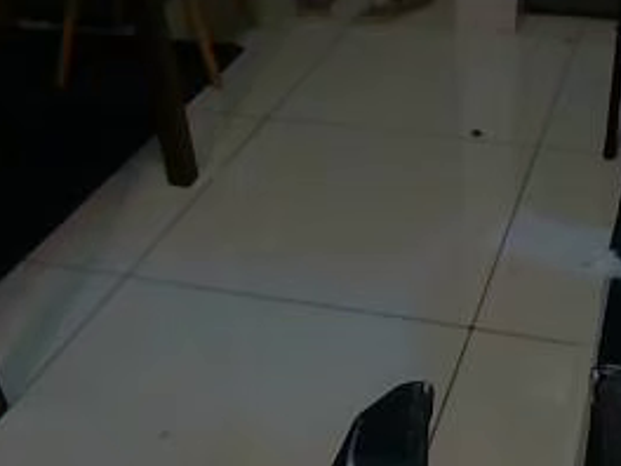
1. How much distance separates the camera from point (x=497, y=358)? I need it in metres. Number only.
1.3
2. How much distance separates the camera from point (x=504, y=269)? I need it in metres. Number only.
1.4
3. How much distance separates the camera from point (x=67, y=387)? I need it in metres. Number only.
1.3
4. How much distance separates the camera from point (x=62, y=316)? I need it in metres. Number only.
1.4
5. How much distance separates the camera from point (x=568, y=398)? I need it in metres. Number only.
1.2
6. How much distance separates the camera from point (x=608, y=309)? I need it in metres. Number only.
1.3
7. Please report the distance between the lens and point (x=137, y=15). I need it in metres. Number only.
1.5
